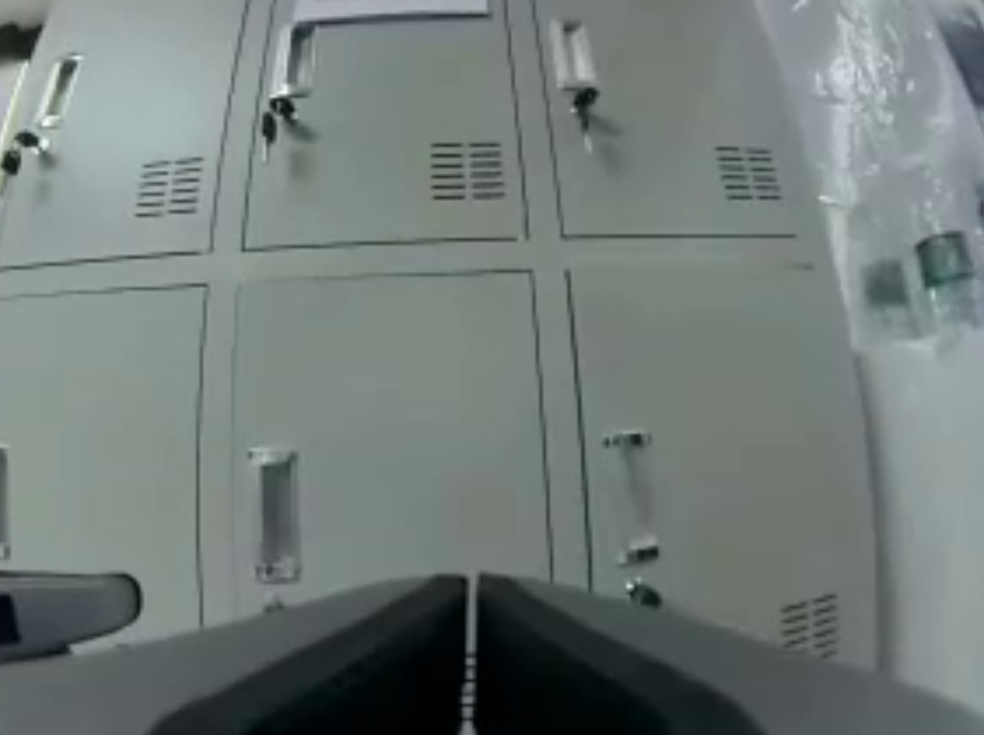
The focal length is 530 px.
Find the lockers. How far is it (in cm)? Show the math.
Pixel: (393, 337)
Opposite edges: (232, 440), (539, 419)
Apparent span = √((539 - 232)² + (440 - 419)²) = 308 px
Physical span ≈ 25.8 cm
Distance from the camera = focal length · physical span / apparent span = 530 · 25.8 / 308 = 44.4 cm
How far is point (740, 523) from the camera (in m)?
0.411
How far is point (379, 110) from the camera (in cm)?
49.8
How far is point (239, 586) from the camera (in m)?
0.387
